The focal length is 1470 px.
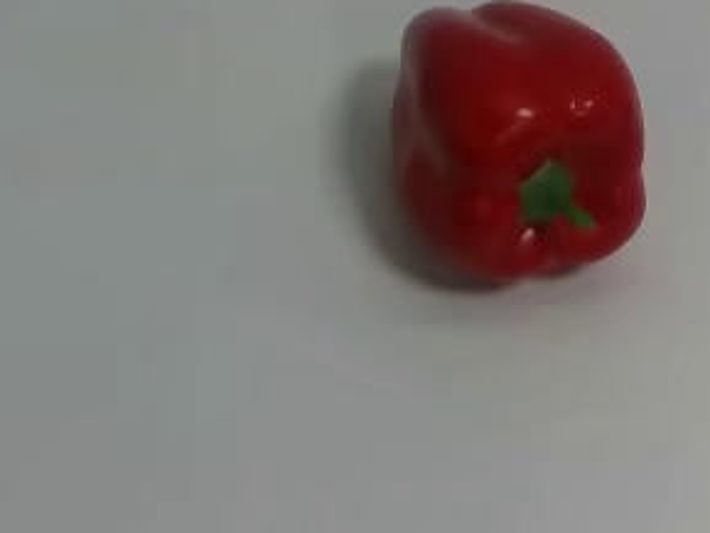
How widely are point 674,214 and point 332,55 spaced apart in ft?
0.419

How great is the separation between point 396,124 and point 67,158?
10.9 centimetres

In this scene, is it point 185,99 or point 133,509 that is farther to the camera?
point 185,99

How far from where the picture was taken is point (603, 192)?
44.2cm

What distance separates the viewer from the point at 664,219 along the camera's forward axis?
0.480 m

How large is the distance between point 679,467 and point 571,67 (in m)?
0.117

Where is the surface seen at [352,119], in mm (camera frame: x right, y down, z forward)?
(-1, -50, 498)

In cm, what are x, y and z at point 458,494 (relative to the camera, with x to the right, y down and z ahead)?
(2.8, 6.3, 42.1)

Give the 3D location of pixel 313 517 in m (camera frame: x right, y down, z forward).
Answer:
(-0.012, 0.069, 0.415)

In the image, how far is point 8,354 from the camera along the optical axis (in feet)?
1.441

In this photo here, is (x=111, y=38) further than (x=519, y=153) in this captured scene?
Yes

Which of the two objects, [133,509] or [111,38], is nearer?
[133,509]

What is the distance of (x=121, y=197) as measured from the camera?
1.556 feet

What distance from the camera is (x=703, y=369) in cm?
44.9

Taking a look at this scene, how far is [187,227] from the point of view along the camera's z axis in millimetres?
469

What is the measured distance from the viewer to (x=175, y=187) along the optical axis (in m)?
0.477

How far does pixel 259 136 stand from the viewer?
49.2 centimetres

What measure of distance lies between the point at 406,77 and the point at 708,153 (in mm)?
109

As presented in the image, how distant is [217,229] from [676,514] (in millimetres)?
161

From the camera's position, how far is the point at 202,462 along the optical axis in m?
0.423

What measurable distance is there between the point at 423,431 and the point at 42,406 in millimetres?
110
